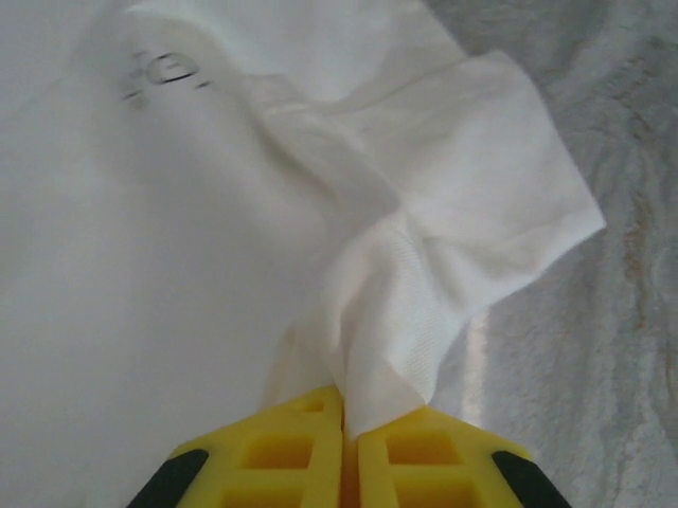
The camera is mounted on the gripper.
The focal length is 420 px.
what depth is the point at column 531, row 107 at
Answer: About 22.0 cm.
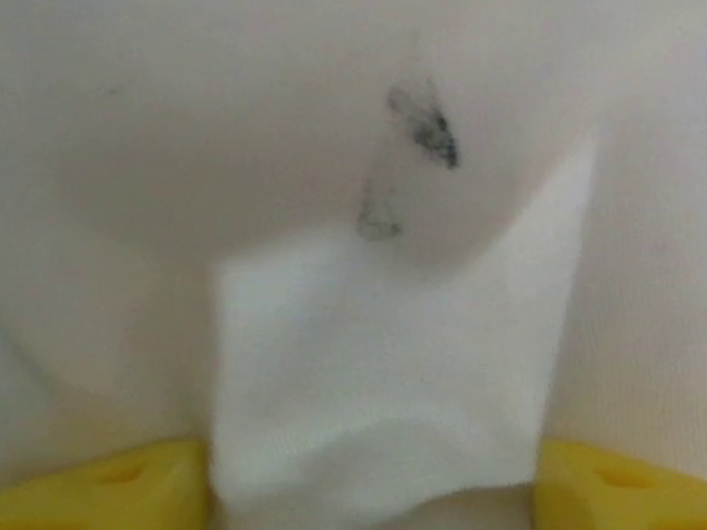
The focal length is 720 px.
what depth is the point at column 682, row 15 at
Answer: About 10.2 cm.
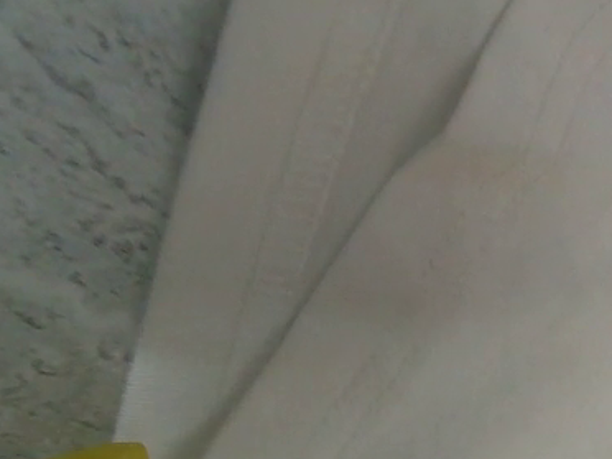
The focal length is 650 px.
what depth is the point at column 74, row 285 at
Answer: About 9.8 cm.
